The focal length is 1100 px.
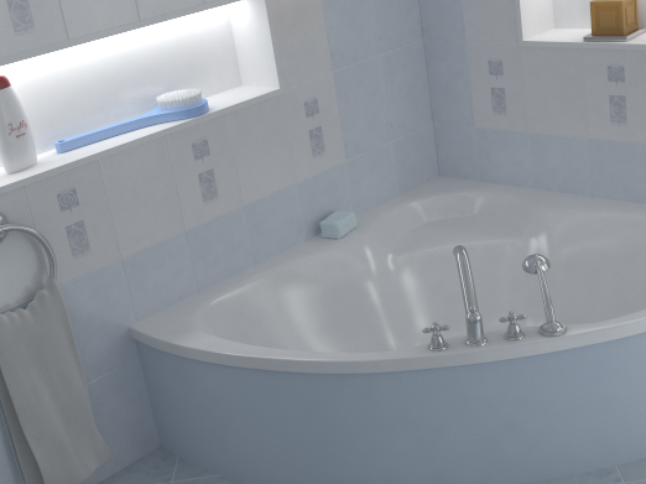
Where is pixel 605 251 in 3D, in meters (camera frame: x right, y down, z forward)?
(0.98, 0.03, 3.76)

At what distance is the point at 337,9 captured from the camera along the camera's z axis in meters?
3.91

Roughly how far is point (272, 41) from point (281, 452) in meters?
1.38

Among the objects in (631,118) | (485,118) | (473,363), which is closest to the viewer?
(473,363)

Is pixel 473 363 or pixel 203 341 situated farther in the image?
pixel 203 341

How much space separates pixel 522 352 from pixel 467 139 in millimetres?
1491

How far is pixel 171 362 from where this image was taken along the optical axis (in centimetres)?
337

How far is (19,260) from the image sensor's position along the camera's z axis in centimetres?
318

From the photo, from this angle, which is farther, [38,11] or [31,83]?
[31,83]

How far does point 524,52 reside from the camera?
3.94 meters

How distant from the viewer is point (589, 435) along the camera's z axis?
10.1 ft

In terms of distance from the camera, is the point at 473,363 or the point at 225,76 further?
the point at 225,76

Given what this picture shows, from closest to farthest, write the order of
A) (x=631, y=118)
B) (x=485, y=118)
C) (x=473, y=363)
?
1. (x=473, y=363)
2. (x=631, y=118)
3. (x=485, y=118)

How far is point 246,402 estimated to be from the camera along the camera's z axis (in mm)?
3226

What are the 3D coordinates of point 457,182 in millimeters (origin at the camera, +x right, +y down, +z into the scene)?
(531, -234, 4328)

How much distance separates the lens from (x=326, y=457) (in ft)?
10.4

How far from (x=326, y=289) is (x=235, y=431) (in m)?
0.71

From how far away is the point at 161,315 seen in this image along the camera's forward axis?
11.6 feet

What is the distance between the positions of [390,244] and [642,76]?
1.06m

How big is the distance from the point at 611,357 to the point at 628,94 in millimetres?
1095

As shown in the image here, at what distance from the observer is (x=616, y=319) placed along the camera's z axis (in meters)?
2.99

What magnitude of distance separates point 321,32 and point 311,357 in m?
1.33

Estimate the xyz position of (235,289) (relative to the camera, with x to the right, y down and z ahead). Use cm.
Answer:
(-29, 16, 367)
